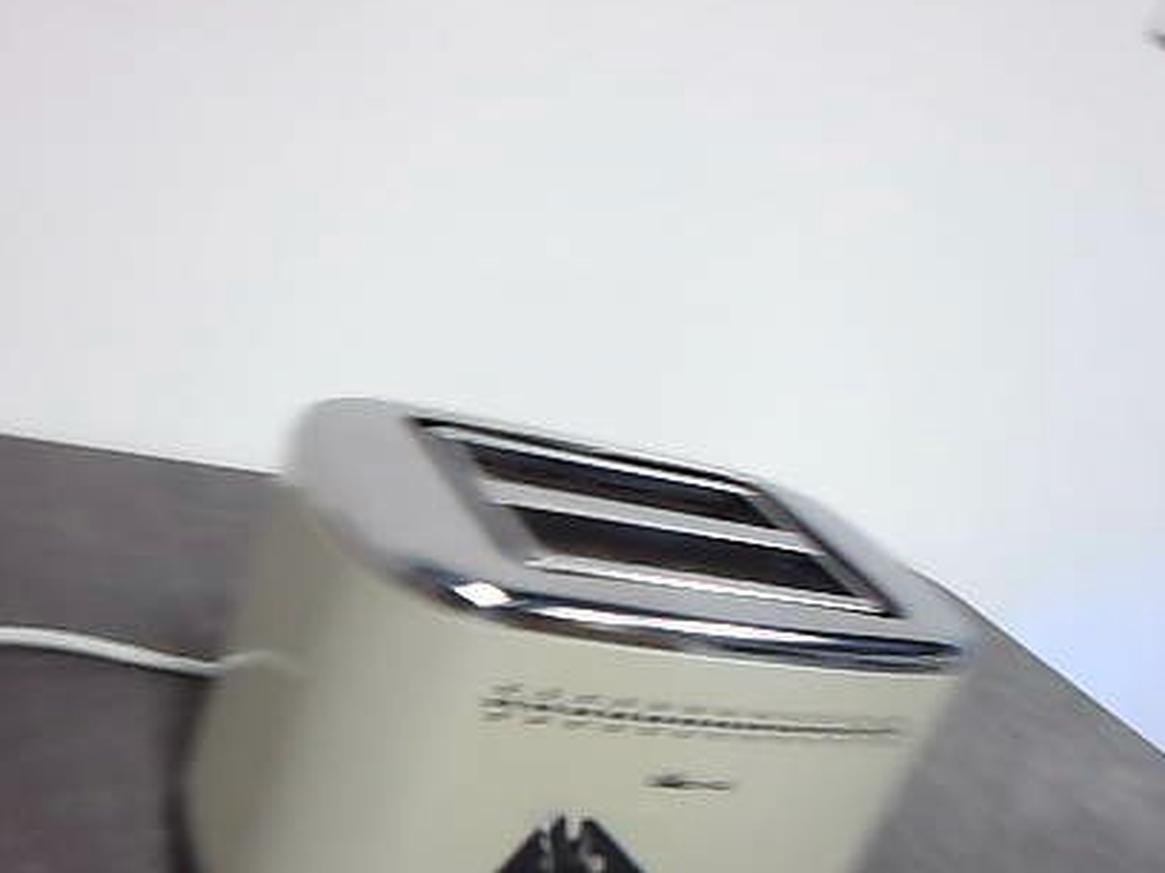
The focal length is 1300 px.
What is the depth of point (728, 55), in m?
0.85
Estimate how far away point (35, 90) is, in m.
0.69
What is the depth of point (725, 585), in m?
0.43
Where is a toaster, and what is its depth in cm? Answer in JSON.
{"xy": [519, 628], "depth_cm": 36.8}
